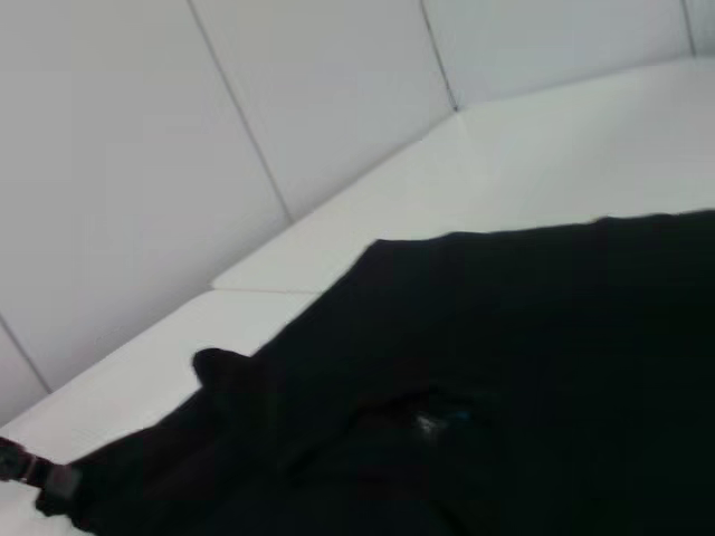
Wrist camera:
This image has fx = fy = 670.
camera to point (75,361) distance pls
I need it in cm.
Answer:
About 80.4 cm.
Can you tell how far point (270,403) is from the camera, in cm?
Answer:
About 49.4 cm.
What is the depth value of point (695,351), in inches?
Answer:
About 14.6 in.
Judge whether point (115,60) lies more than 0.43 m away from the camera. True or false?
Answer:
True.
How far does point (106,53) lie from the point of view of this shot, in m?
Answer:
About 0.804 m.
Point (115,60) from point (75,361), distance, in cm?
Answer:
About 35.9 cm.
